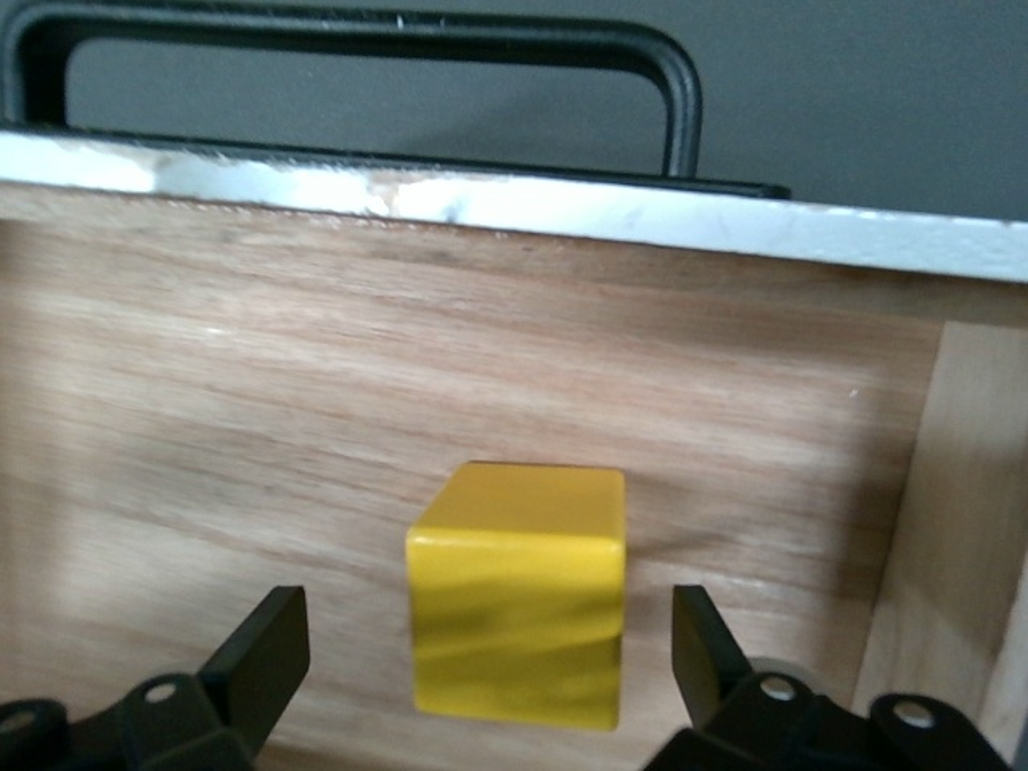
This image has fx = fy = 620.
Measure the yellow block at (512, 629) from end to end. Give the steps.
Actual size ≈ 6.4 cm
Opposite edges: (508, 719), (520, 466)
Size in the image = √((520 - 508)² + (719 - 466)²) = 253 px
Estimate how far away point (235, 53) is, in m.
0.267
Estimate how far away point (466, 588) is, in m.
0.139
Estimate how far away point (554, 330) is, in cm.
17.1
